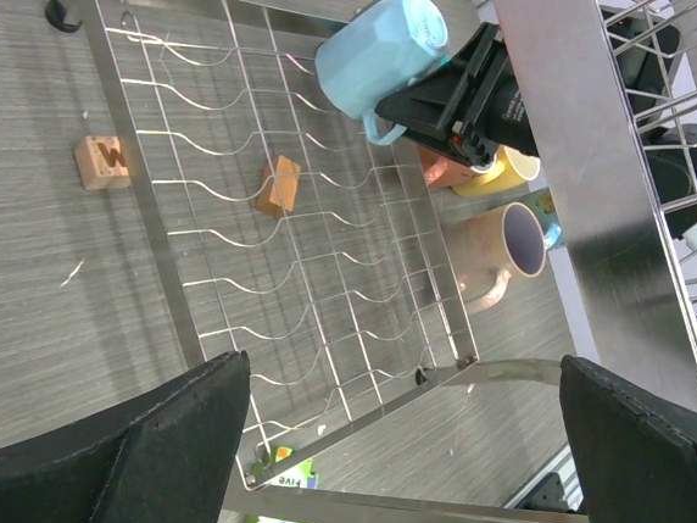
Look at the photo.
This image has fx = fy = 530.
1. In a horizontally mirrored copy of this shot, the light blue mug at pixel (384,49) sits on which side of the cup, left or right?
Right
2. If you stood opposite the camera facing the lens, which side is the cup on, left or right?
Left
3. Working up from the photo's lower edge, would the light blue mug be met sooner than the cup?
No
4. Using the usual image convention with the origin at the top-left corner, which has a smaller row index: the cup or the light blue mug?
The light blue mug
